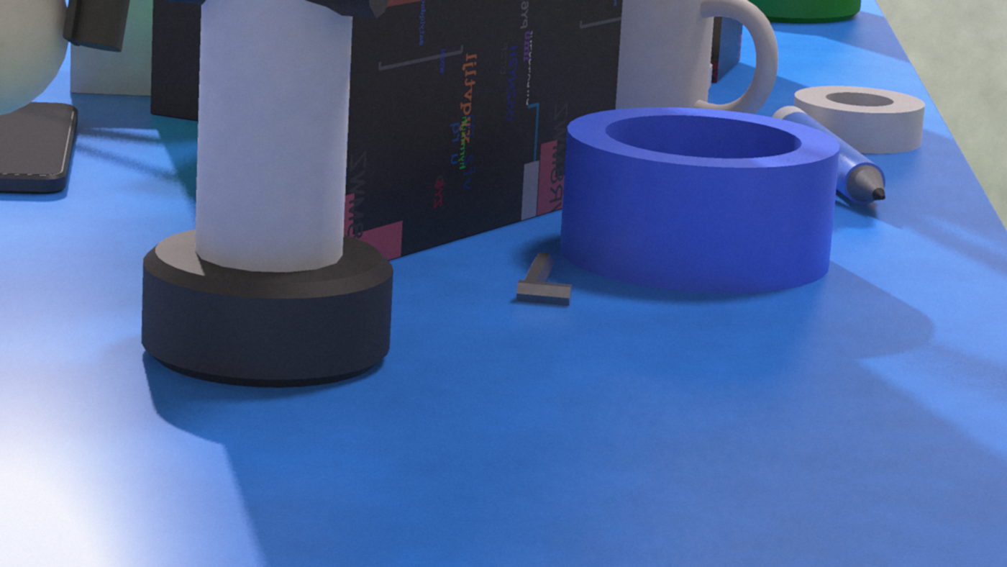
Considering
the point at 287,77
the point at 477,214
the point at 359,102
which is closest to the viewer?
the point at 287,77

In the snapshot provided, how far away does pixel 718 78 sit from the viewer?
1450mm

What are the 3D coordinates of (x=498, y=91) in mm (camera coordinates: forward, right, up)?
(1114, -2, 75)

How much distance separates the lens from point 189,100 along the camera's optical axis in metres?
1.29

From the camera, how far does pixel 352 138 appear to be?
1.04 meters

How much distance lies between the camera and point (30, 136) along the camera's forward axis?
47.64 inches

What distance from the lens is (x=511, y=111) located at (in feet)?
3.69

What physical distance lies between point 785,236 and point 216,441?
28.5cm

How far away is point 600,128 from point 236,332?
240mm

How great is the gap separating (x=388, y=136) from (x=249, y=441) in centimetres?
22.4

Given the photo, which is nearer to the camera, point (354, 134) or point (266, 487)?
point (266, 487)

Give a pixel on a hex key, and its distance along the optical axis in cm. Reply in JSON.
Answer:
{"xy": [540, 288], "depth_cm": 102.9}

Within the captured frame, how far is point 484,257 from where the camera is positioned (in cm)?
109.0

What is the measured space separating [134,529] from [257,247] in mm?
156

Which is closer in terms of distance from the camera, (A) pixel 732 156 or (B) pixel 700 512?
(B) pixel 700 512

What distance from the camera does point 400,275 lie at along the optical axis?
1.06 metres

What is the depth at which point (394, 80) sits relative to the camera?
1.05 metres

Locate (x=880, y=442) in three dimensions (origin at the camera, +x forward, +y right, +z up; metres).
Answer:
(0.897, 0.119, -0.050)
